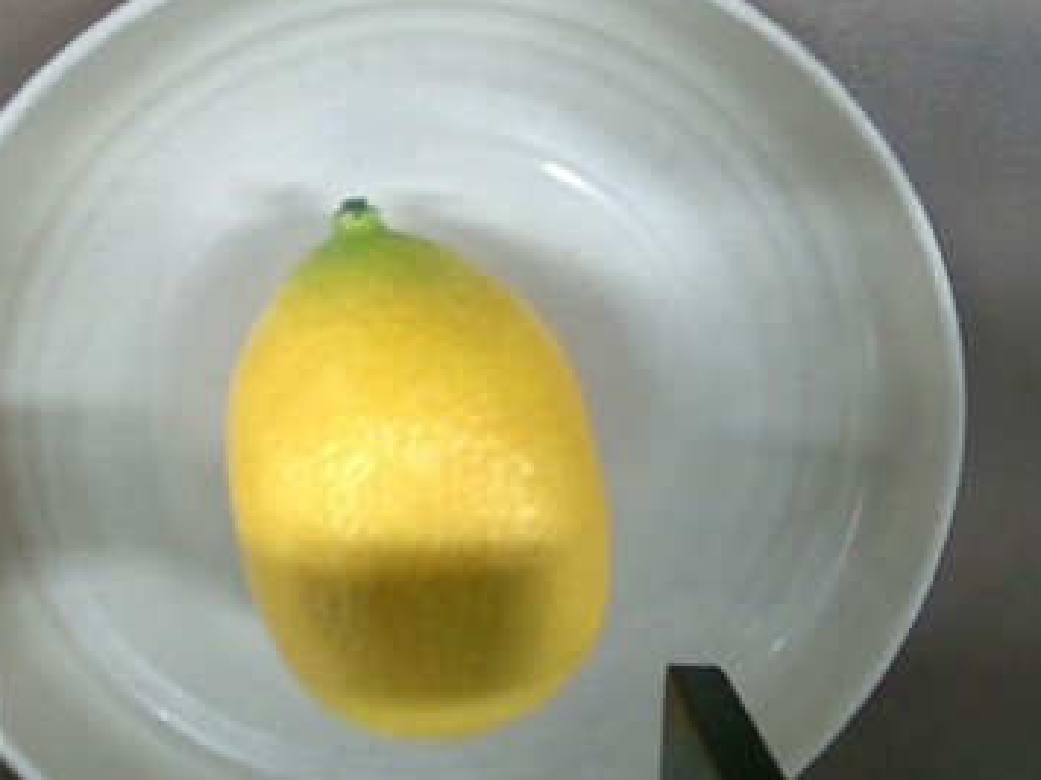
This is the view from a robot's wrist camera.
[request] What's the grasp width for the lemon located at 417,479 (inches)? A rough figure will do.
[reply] It measures about 2 inches.
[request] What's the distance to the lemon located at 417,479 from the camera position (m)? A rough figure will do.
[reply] Around 0.17 metres.
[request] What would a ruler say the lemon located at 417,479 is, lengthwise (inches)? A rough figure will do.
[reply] Approximately 3 inches.
